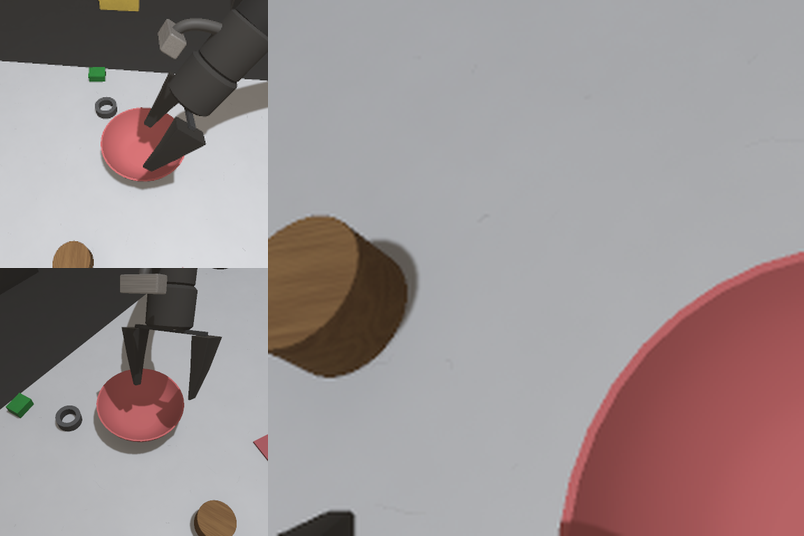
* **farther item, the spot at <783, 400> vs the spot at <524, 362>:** spot at <524, 362>
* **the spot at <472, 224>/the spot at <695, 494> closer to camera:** spot at <695, 494>
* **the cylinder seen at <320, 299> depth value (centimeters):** 32.1
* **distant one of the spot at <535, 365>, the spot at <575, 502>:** spot at <535, 365>
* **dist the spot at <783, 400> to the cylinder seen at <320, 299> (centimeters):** 18.2
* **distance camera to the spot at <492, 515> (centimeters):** 29.0
